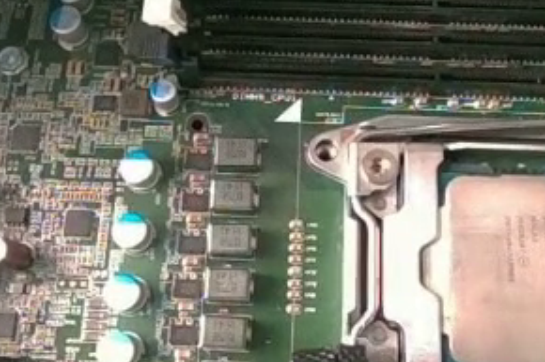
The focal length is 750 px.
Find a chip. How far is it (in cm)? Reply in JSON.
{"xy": [222, 331], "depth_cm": 16.3}
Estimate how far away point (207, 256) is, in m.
0.173
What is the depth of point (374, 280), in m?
0.168
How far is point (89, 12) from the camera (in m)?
0.198
